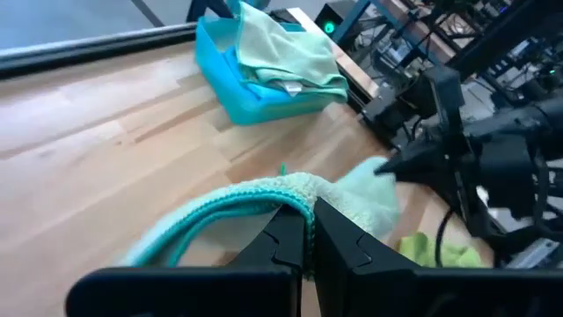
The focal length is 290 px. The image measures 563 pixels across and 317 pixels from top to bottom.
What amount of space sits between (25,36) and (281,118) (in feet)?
5.18

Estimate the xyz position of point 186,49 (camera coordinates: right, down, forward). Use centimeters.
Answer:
(-17.3, -19.8, 50.4)

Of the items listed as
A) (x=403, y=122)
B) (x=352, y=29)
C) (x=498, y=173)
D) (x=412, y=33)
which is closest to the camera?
(x=498, y=173)

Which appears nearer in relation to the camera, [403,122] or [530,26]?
[530,26]

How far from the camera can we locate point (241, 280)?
0.114ft

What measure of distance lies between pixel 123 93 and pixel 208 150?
0.14 metres

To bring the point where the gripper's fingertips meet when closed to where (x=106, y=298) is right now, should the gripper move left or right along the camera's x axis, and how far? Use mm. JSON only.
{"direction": "left", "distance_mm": 32}

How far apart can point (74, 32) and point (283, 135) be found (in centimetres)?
163.6

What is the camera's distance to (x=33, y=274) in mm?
251

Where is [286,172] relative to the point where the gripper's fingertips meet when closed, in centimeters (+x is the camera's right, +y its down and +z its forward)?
(-0.5, -0.1, 35.1)

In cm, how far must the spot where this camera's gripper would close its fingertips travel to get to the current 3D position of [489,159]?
24.1

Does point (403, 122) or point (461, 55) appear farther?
point (403, 122)

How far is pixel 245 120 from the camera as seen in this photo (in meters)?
0.46

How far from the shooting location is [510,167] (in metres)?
0.26

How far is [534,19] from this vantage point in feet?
1.48

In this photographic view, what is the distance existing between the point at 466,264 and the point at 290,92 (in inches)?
16.23

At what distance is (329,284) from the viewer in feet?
0.25

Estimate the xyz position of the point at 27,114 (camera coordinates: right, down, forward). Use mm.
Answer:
(-289, -52, 319)

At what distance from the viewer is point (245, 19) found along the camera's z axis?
1.566 feet

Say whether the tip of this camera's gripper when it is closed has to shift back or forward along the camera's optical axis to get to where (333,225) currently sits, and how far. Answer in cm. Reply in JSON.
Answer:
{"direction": "back", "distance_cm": 3.1}

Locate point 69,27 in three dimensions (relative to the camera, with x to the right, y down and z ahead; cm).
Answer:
(-114.4, -71.5, 151.2)

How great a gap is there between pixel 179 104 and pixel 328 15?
174.2 cm

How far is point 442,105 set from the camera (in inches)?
12.48

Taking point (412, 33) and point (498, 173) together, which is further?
point (412, 33)

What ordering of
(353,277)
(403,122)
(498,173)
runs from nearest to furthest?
(353,277) → (498,173) → (403,122)

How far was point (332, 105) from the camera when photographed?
63.4 centimetres

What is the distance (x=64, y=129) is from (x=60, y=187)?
7.6 cm
